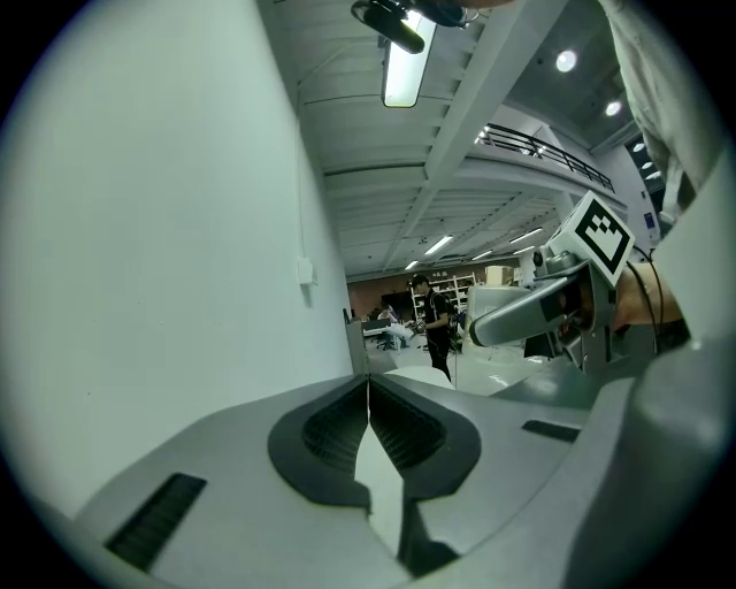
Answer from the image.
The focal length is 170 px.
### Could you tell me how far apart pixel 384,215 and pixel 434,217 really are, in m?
~1.01 m

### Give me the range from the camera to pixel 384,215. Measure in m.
~2.66 m

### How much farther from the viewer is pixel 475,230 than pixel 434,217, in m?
~0.52 m

